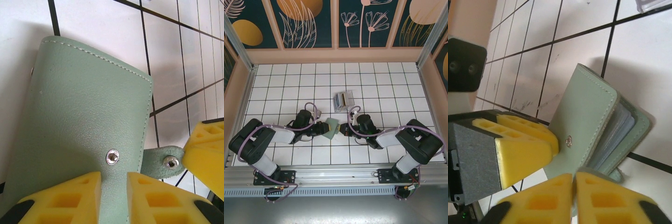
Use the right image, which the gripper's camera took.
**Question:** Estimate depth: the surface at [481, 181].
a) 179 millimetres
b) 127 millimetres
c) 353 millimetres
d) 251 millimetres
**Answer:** b) 127 millimetres

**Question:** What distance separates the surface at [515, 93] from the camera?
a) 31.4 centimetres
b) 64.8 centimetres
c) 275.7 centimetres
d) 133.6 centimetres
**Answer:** a) 31.4 centimetres

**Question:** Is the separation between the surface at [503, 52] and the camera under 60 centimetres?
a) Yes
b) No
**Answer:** a) Yes

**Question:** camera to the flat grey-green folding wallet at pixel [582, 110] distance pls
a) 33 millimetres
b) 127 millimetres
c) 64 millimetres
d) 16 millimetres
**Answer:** b) 127 millimetres

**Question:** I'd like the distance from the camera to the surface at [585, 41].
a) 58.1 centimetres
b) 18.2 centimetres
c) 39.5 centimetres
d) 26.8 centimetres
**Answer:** b) 18.2 centimetres

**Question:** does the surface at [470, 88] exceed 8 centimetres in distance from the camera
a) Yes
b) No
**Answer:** a) Yes

